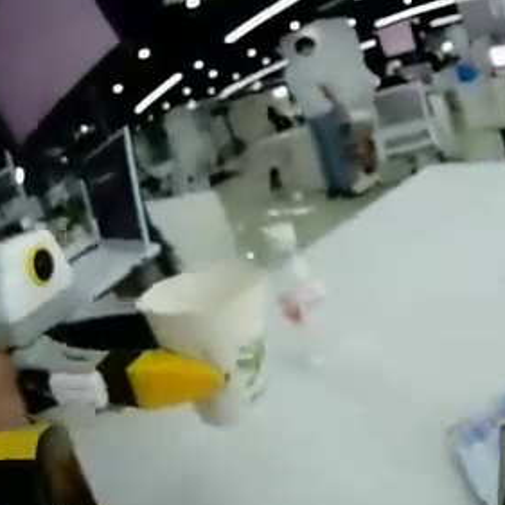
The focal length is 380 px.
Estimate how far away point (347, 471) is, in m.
0.302
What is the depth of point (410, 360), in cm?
40.9
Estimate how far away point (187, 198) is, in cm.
218.8
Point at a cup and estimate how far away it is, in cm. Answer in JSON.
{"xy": [205, 313], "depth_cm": 18.1}
